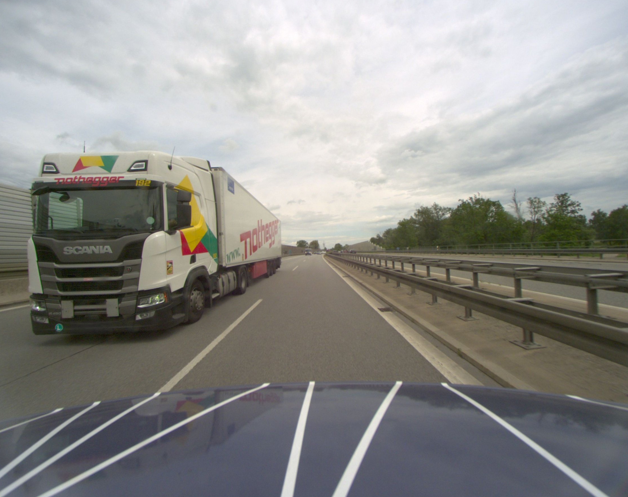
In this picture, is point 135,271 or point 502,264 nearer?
point 135,271

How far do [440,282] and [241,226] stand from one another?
721 centimetres

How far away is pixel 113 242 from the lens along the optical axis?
14.9 feet

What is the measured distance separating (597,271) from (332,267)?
16.3 m

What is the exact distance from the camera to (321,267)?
23927 millimetres

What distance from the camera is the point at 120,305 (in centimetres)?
452

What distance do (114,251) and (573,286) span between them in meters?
7.82

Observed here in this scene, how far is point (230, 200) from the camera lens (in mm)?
8133

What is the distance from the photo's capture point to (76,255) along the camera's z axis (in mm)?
4471

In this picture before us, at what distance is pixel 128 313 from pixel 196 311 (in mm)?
1414

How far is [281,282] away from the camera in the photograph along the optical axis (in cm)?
1348

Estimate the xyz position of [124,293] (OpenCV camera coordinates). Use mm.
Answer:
(-3267, 772, 4372)

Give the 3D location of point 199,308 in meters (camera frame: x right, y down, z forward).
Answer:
(-2.63, 1.37, 5.80)

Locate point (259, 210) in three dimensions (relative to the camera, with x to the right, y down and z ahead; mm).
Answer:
(-2690, -1817, 12552)

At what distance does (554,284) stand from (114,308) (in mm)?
7780

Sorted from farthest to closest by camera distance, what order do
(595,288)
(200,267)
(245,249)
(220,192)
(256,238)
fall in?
(256,238) → (245,249) → (220,192) → (200,267) → (595,288)

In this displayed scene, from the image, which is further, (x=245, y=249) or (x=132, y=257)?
(x=245, y=249)

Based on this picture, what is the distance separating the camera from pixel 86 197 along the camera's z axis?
14.6ft

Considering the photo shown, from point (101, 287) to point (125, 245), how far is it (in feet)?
2.79

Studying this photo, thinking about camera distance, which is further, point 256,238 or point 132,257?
point 256,238

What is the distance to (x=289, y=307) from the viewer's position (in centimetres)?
753

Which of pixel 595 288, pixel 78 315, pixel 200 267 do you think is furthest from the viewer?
pixel 200 267

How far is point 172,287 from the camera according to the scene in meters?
4.79
